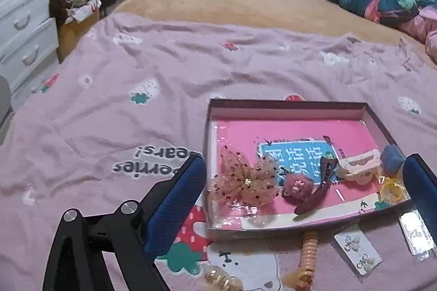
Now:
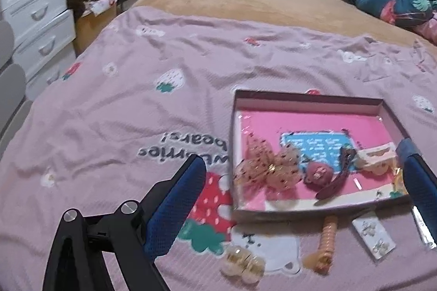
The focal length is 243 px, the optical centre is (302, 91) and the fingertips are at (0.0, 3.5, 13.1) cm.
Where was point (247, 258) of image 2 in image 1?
[223, 279]
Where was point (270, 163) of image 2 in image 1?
[245, 178]
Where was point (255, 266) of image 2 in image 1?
[232, 287]
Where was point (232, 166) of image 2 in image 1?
[206, 181]
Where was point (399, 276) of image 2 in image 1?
out of view
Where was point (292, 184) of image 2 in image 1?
[268, 199]
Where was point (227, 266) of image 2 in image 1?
[204, 286]
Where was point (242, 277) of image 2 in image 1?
out of view
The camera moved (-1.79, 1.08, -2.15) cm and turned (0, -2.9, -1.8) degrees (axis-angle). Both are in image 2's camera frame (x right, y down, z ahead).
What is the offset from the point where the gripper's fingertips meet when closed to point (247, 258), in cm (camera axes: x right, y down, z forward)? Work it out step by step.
Match in image 1: (223, 279)
Lens distortion: too large to triangulate
Depth by eye ≈ 19.8 cm
Right of the camera ≈ -5.7 cm
Down from the camera ≈ 16.9 cm
From the fingertips = (right, down, depth) - fingertips = (-5.7, 16.9, 19.8) - (0.0, 3.5, 13.1) = (-5.7, 13.4, 6.7) cm
Between the fingers? no
